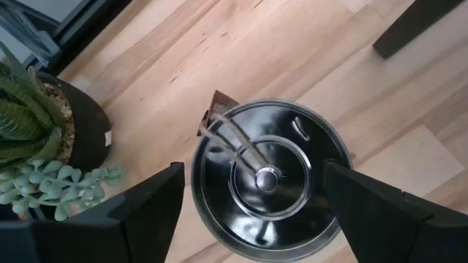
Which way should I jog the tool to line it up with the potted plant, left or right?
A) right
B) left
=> B
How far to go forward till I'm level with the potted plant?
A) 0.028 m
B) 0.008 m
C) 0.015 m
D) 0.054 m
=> D
